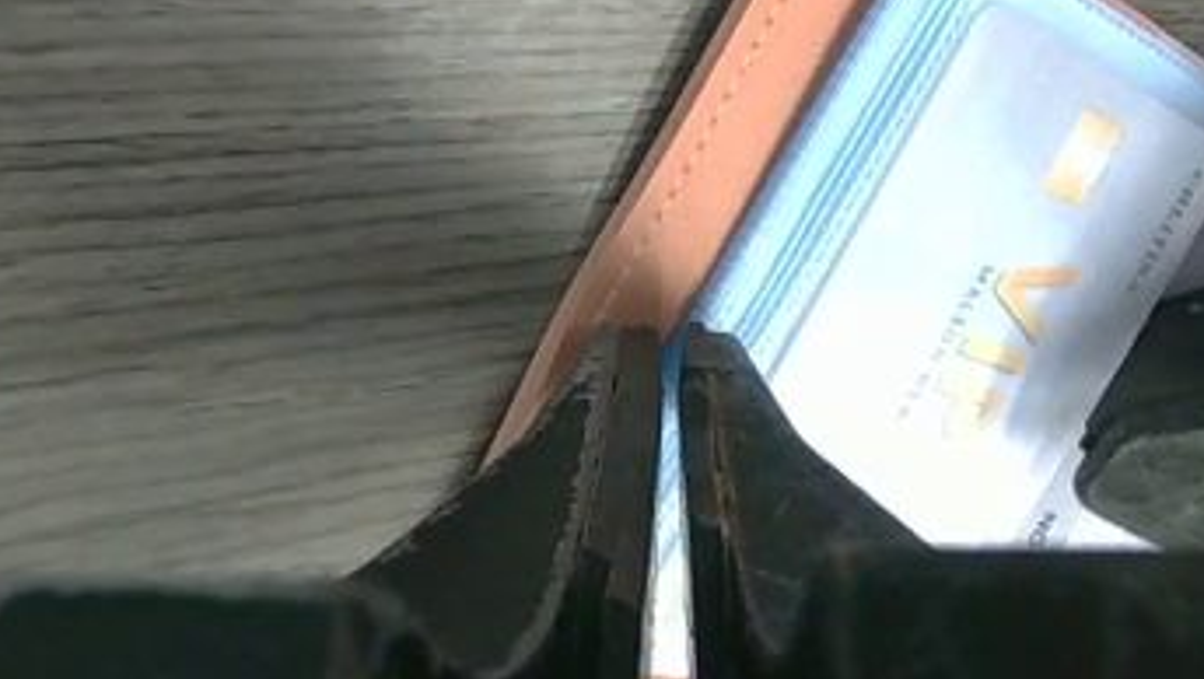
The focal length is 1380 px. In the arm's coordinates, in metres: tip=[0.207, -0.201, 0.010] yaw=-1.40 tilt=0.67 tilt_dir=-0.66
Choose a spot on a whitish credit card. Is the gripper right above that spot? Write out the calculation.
Whitish credit card: pixel (995, 281)
Going straight down, the gripper lands at: (638, 331)
Error right in the image ≈ 0.043 m
Error up in the image ≈ -0.001 m
Image right, in the arm's axes = (cos(yaw), sin(yaw)) = (cos(-1.40), sin(-1.40)) = (0.170, -0.985)
Image up, in the arm's axes = (-sin(yaw), cos(yaw)) = (0.985, 0.170)
Move = error right * image right + error up * image up = 0.043 * (0.170, -0.985) + (-0.001) * (0.985, 0.170) = (0.006, -0.043) m
Target = tip + move = (0.207, -0.201) + (0.006, -0.043) = (0.213, -0.244) m
Distance to move = sqrt(0.006^2 + (-0.043)^2) = 0.043 m
Lined up (within 0.02 m)? 0.043 >= 0.02, so no
